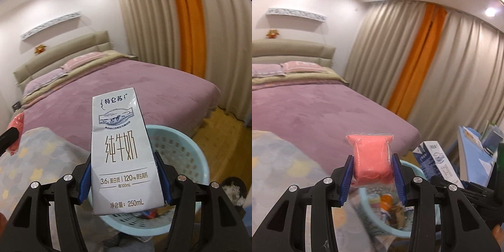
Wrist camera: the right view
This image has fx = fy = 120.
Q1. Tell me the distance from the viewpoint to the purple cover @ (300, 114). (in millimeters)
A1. Roughly 705 millimeters from the viewpoint.

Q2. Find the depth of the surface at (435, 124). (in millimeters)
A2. That's 1634 millimeters.

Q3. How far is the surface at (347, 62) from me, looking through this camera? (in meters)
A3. Estimated at 2.392 meters.

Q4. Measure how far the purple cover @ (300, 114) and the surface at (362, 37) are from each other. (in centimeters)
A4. I get 221.7 centimeters.

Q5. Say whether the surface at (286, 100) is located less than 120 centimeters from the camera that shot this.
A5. Yes

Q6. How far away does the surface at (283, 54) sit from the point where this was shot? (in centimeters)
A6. 115.3 centimeters or so.

